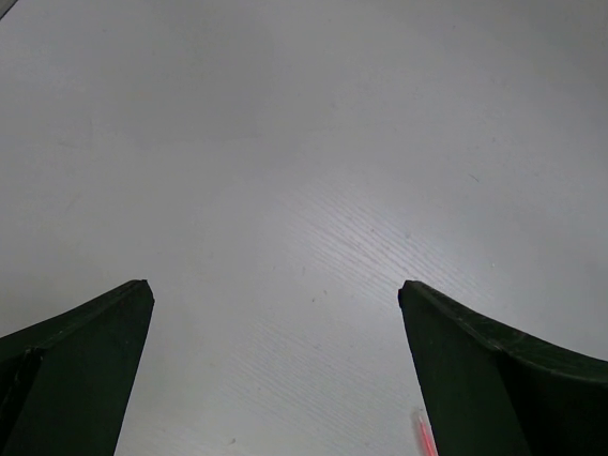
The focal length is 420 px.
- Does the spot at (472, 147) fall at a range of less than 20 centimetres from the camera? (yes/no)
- No.
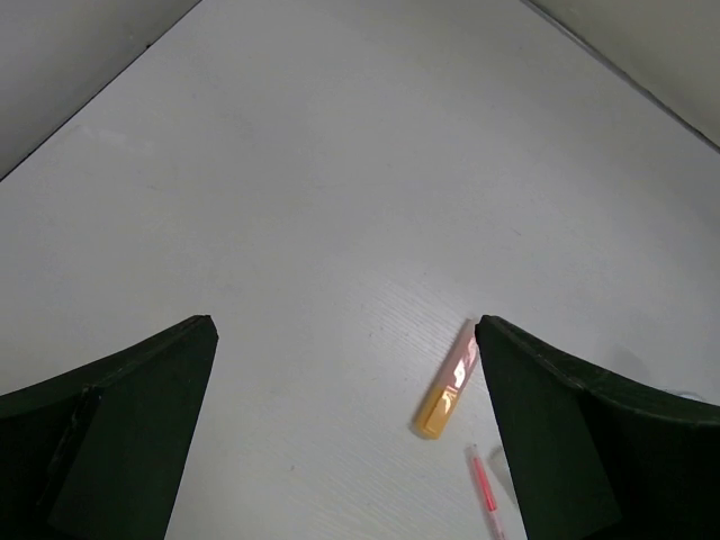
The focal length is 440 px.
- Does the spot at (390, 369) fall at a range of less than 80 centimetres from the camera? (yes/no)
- Yes.
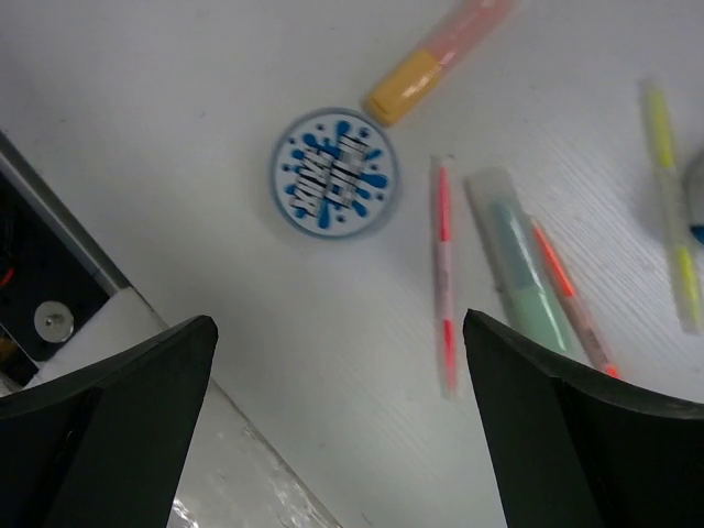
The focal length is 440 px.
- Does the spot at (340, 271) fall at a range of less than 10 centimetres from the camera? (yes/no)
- No.
